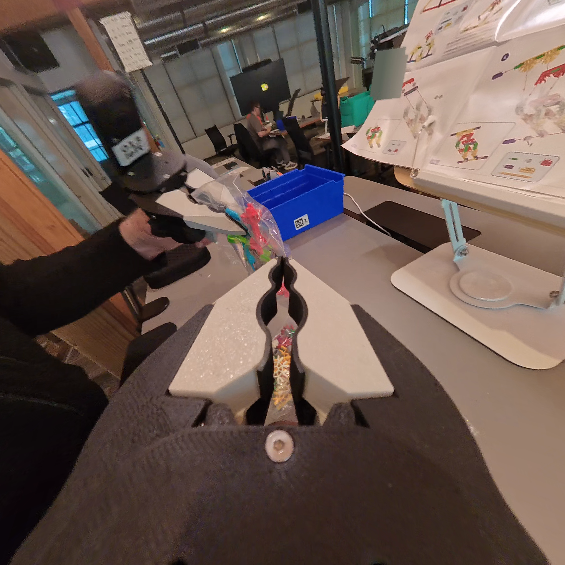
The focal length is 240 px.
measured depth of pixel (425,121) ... 345 millimeters
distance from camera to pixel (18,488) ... 211 millimeters
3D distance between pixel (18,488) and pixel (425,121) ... 623 millimeters
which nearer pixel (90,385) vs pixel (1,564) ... Pixel (1,564)
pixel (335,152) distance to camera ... 1069 millimeters
